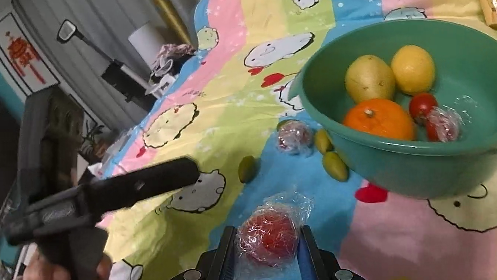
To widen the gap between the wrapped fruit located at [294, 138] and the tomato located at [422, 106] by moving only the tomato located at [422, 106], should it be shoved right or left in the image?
Right.
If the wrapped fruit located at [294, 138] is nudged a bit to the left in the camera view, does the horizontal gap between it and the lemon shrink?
No.
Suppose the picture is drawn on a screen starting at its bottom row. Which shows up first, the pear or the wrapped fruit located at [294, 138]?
The wrapped fruit.
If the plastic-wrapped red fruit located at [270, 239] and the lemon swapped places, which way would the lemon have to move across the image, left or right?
Left.
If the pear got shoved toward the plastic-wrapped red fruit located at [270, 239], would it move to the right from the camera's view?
No.
